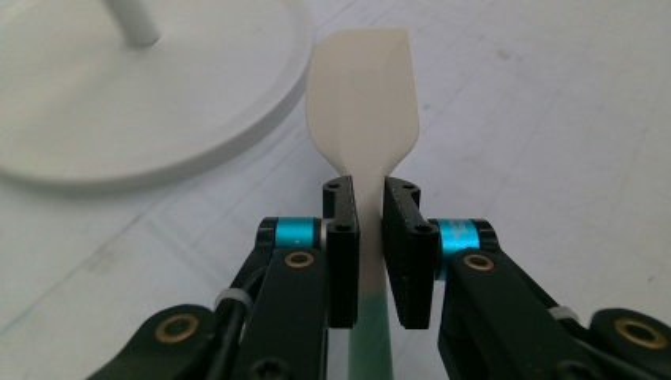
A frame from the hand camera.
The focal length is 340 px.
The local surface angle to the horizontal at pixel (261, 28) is 1°.
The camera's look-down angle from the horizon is 58°.
